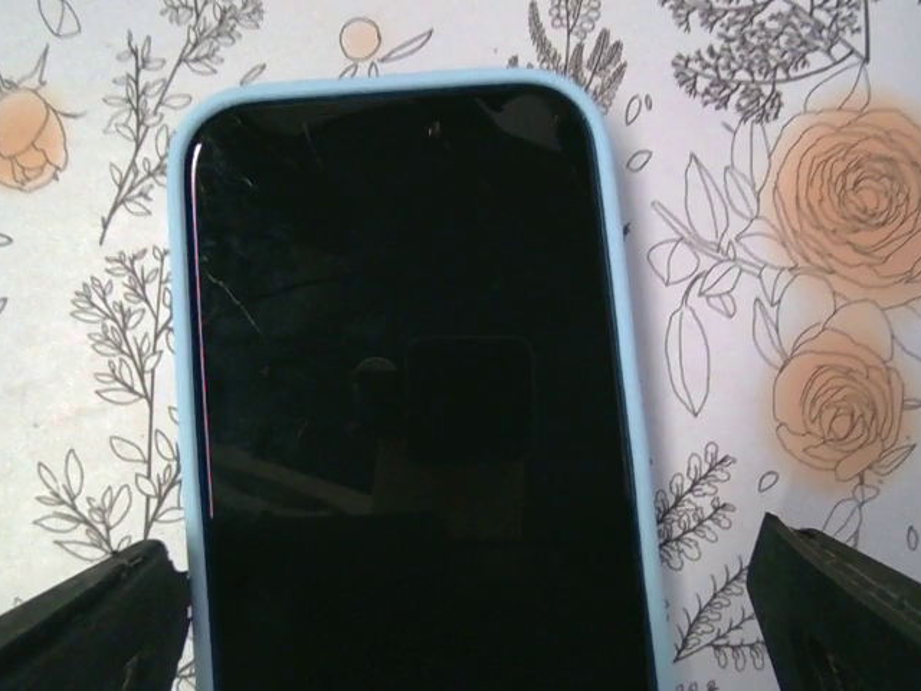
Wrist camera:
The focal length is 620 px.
Is the pointing axis of your fingers within 5 centimetres of the light blue case at (468, 78)?
(a) No
(b) Yes
(a)
Along the approach axis only, how far from the fingertips to the light blue case at (468, 78)?
(a) 8 centimetres
(b) 5 centimetres
(b)
How far must I translate sideways so my jaws align with the blue phone at (418, 485)? Roughly is fine.
left 1 centimetre
